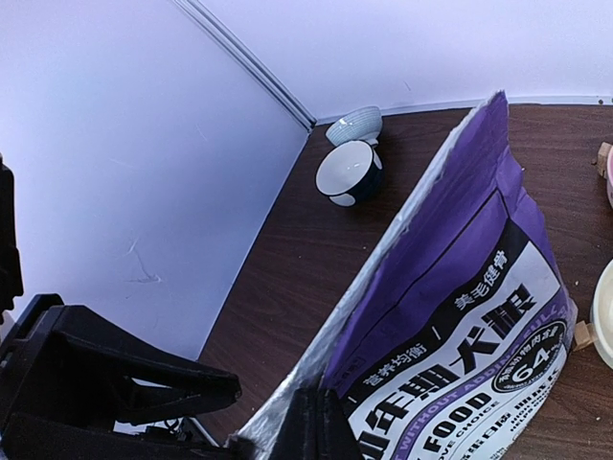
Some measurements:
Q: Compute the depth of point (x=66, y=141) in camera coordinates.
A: 448 millimetres
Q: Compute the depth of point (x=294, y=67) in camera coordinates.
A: 656 millimetres
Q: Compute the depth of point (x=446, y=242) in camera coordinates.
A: 108 millimetres
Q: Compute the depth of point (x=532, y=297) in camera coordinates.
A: 135 millimetres
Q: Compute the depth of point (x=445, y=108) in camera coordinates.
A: 533 millimetres
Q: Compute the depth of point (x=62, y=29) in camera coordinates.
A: 395 millimetres
